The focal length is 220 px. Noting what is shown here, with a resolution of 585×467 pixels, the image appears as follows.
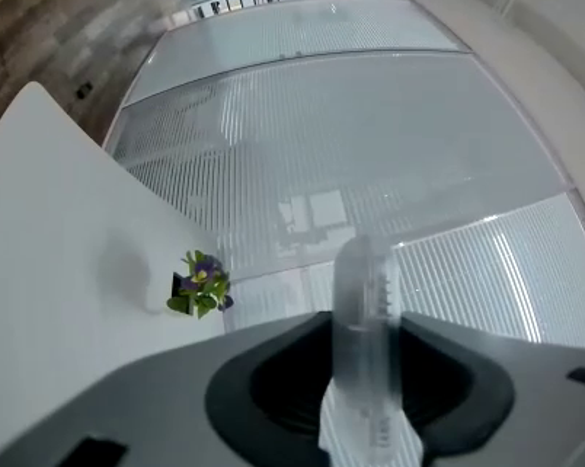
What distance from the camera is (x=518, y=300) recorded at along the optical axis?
0.478 m

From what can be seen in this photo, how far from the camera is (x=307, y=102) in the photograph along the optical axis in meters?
0.831

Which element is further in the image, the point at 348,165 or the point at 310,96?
the point at 310,96

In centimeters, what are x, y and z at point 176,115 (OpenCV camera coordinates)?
(-56.1, -52.0, 92.8)

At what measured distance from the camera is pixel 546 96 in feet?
2.041

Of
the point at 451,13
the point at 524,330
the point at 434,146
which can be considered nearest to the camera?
the point at 524,330

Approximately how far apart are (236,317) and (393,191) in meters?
0.633

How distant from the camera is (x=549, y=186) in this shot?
0.532m

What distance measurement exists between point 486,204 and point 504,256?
0.673 ft

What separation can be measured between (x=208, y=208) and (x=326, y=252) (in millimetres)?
425

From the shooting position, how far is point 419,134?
0.710 meters

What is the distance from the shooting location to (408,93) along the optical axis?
30.61 inches

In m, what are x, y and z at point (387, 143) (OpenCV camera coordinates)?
(0.347, -0.341, 0.722)

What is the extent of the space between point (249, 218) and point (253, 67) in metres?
0.815

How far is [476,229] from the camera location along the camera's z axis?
0.575 m

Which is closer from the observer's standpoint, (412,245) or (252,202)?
(412,245)

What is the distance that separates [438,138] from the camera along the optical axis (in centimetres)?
69.2
